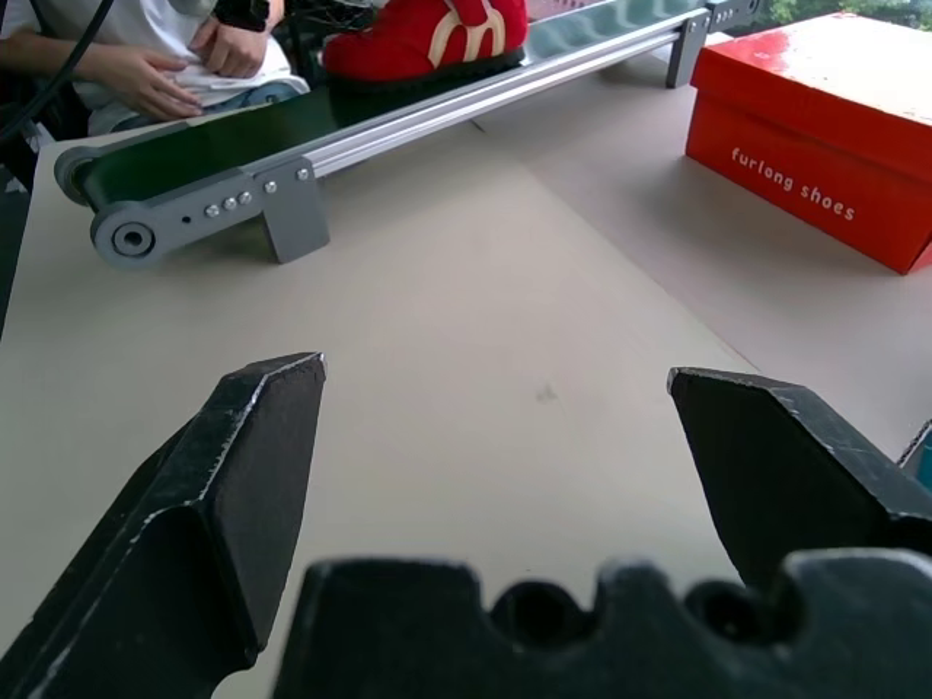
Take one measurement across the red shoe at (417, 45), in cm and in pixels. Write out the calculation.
Real size ≈ 14.7 cm
Edge pixels: (326, 45), (522, 45)
Size in pixels = 522 − 326 = 196 px
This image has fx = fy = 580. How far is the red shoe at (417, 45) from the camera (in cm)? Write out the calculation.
Distance from the camera = focal length × real size / size in pixels = 580 × 14.7 / 196 = 43.5 cm
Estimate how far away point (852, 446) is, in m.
0.07
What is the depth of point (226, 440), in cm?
6.5
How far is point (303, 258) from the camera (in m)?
0.39
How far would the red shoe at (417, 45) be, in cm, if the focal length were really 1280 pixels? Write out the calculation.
Distance from the camera = focal length × real size / size in pixels = 1280 × 14.7 / 196 = 96.0 cm
